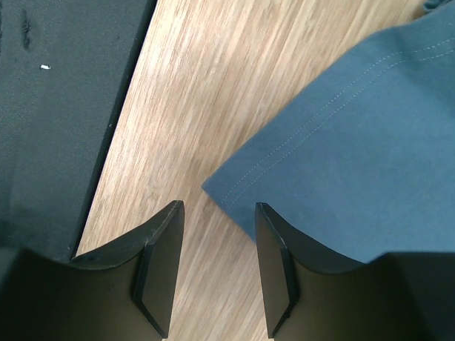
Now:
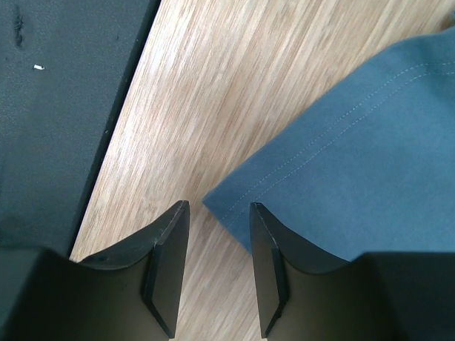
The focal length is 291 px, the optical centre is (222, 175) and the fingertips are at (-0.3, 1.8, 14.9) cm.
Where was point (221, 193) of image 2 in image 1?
[219, 179]
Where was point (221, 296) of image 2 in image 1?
[222, 278]
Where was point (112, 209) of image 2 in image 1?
[117, 198]
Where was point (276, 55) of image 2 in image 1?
[264, 49]
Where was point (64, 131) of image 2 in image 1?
[71, 126]
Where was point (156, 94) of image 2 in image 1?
[155, 89]
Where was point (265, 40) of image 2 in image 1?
[254, 35]
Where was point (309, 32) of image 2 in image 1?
[294, 27]
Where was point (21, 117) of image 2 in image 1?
[29, 114]
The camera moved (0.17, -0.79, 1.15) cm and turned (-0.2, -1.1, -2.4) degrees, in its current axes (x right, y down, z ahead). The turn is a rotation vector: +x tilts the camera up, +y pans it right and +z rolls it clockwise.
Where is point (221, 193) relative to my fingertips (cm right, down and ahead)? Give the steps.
In image 1: (219, 179)
Lens distortion: small
Corrected for the turn = (219, 179) rotated by (0.2, 1.1, 2.4) degrees = (224, 178)
Parallax in y = 178 − 193 = -15 px
Pixels from centre = 178 − 175 = 3 px
Depth = (focal length × move down − pixels from centre × move ahead) ÷ parallax = (291 × (-0.79) − 3 × 1.15) ÷ (-15) = (-229.89 − 3.45) ÷ (-15) = -233.34 ÷ (-15) = 15.6 cm
Right of the camera = (x − centre x) × depth ÷ focal length = (221 − 222) × 15.6 ÷ 291 = -0.1 cm
Down from the camera = (y − centre y) × depth ÷ focal length = (193 − 175) × 15.6 ÷ 291 = 1.0 cm
From the fingertips = (right, down, depth) − fingertips = (-0.1, 1.0, 15.6) − (-0.3, 1.8, 14.9) = (0.2, -0.8, 0.7) cm
If I closed now, would that point be between the fingertips? maybe
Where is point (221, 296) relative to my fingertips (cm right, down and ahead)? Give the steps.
In image 1: (222, 278)
Lens distortion: small
Corrected for the turn = (222, 278) rotated by (0.2, 1.1, 2.4) degrees = (223, 277)
Parallax in y = 277 − 296 = -19 px
Pixels from centre = 277 − 175 = 102 px
Depth = (focal length × move down − pixels from centre × move ahead) ÷ parallax = (291 × (-0.79) − 102 × 1.15) ÷ (-19) = (-229.89 − 117.3) ÷ (-19) = -347.19 ÷ (-19) = 18.3 cm
Right of the camera = (x − centre x) × depth ÷ focal length = (221 − 222) × 18.3 ÷ 291 = -0.1 cm
Down from the camera = (y − centre y) × depth ÷ focal length = (296 − 175) × 18.3 ÷ 291 = 7.6 cm
From the fingertips = (right, down, depth) − fingertips = (-0.1, 7.6, 18.3) − (-0.3, 1.8, 14.9) = (0.2, 5.8, 3.4) cm
If I closed now, would that point be between the fingertips? no
